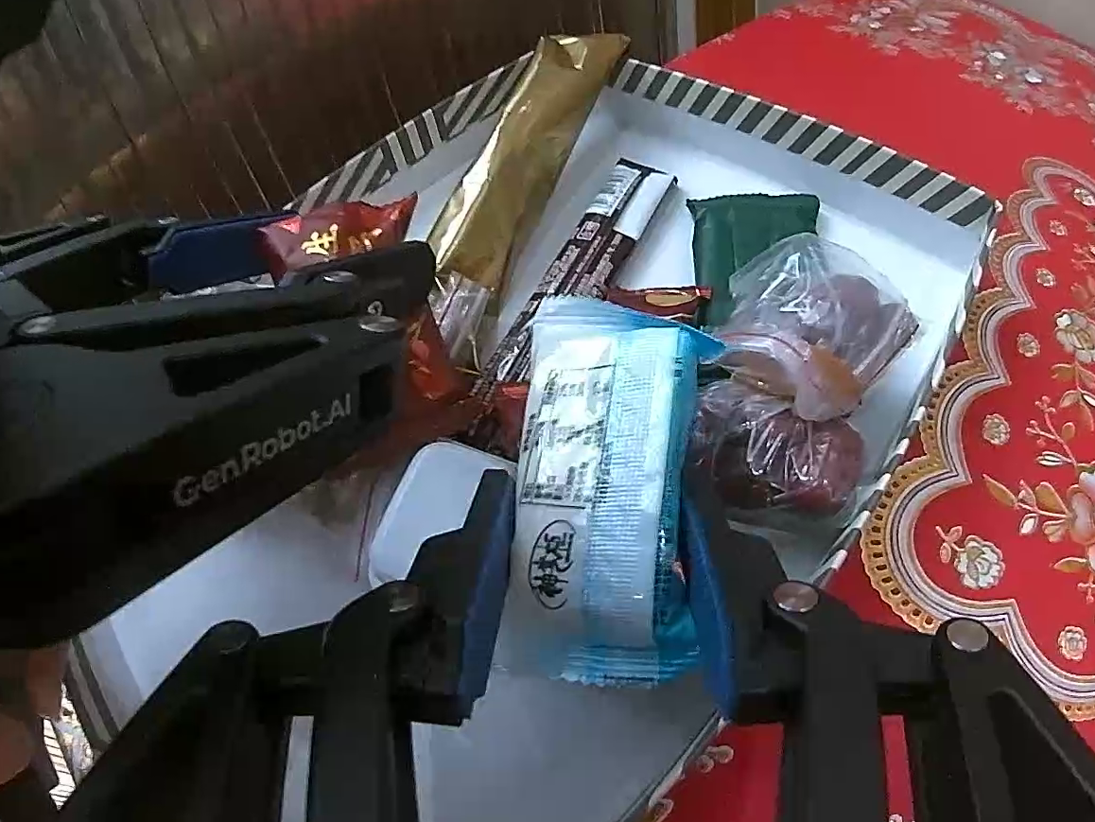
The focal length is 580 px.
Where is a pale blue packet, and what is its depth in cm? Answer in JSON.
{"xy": [599, 611], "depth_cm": 9.7}
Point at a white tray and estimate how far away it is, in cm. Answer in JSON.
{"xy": [551, 769], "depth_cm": 11.3}
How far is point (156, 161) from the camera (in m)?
0.30
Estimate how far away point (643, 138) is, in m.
0.26
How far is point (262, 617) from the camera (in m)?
0.14
